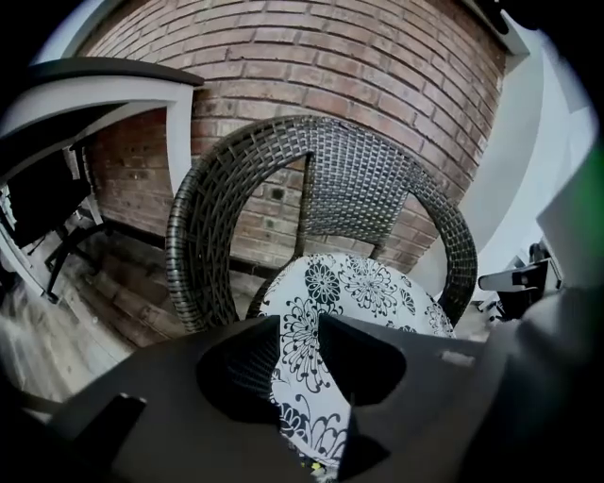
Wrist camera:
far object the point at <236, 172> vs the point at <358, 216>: The point at <358, 216>.
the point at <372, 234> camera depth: 35.9 centimeters.
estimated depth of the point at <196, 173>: 10.3 centimeters.
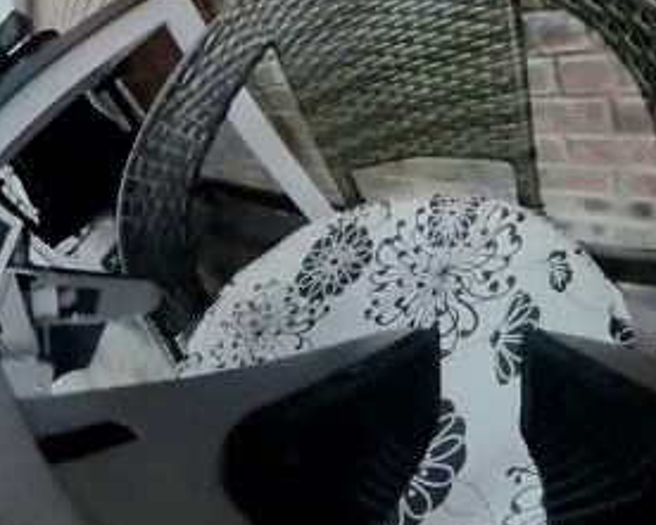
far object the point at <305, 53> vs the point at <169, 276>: The point at <169, 276>.
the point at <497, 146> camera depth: 29.7 centimeters.
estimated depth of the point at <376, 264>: 37.0 centimeters.
